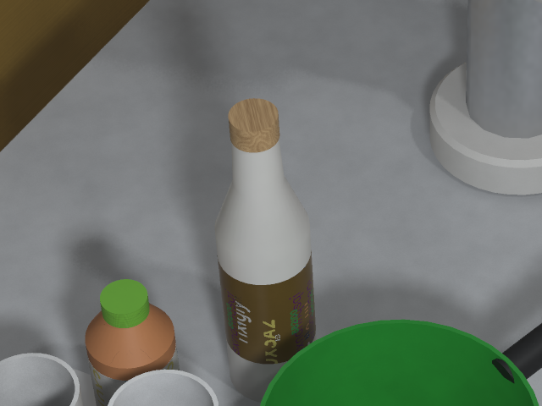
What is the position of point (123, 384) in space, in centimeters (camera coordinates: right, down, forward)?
(-9.1, 11.2, 121.2)

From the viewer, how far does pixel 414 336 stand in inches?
48.56

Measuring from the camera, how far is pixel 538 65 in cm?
138.8

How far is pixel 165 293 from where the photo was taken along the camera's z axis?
1.390 metres

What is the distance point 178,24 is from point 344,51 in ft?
0.464

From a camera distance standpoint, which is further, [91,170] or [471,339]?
[91,170]

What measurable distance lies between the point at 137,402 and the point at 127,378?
0.74 inches

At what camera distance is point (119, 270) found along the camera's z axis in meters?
1.409

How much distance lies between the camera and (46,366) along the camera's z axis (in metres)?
1.248

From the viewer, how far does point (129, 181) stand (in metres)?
1.475

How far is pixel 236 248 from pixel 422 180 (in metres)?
0.279

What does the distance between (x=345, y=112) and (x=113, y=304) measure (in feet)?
1.180

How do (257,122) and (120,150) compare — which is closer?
(257,122)

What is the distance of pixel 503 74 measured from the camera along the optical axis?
139.6 cm

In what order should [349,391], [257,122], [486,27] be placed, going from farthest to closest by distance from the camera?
[486,27]
[349,391]
[257,122]

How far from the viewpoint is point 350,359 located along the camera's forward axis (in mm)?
1242

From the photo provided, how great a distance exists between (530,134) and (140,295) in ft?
1.169

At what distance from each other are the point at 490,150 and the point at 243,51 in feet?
0.823

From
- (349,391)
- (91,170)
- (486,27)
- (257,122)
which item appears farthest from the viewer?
(91,170)

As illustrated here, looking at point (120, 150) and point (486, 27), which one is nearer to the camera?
point (486, 27)

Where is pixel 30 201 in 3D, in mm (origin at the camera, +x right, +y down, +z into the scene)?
(-179, -1, 1465)

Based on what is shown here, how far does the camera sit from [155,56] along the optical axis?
62.18 inches

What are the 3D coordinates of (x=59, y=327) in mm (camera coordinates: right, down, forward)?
(-147, 87, 1372)
